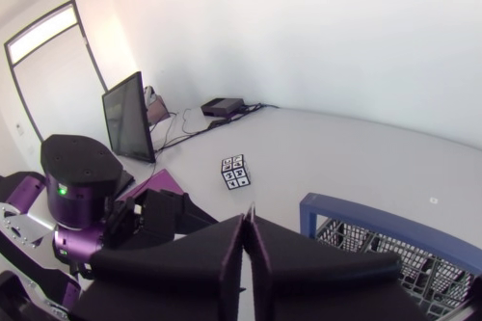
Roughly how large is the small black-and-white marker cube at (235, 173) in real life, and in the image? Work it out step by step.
Actual size ≈ 8.3 cm
Edges: (231, 157), (239, 187)
Size in the image = √((239 - 231)² + (187 - 157)²) = 31 px
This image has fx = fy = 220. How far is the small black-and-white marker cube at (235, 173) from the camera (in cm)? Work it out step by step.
Distance from the camera = focal length × actual size / size in the image = 220 × 8.3 / 31 = 58.9 cm
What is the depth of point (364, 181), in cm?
44.9
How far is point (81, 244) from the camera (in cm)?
14.3
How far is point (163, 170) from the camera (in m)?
0.788
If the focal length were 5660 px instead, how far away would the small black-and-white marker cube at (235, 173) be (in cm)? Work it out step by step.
Distance from the camera = focal length × actual size / size in the image = 5660 × 8.3 / 31 = 1515.4 cm
